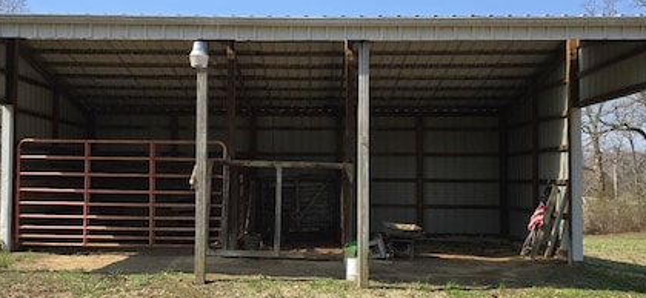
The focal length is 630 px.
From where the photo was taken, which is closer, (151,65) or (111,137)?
(151,65)

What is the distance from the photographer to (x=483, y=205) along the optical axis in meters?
15.9

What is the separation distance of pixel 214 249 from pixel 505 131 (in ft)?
26.9

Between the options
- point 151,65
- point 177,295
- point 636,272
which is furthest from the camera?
point 151,65

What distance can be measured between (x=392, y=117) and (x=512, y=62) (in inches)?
158

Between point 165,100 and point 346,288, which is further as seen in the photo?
point 165,100

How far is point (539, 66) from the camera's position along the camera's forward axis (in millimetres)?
13066

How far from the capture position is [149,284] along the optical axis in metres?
8.00

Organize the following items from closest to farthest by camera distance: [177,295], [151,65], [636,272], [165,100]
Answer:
[177,295] < [636,272] < [151,65] < [165,100]

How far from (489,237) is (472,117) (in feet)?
9.84

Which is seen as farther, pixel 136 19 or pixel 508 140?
pixel 508 140

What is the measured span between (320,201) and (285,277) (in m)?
5.86

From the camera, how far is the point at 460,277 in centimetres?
929

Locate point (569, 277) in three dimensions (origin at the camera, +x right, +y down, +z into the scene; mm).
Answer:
(3655, 1909, 9578)

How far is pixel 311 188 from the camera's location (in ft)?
47.7

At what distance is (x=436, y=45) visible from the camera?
11.8 meters

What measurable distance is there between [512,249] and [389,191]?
372 centimetres

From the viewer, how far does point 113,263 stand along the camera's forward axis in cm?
996

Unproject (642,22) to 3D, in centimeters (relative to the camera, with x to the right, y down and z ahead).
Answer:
(380, -151, 782)

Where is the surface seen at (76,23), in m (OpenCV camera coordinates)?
(-3.29, -1.67, 8.33)

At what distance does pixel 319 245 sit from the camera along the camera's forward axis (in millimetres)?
13504

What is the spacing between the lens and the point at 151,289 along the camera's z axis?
7716 millimetres

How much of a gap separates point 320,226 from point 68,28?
800cm
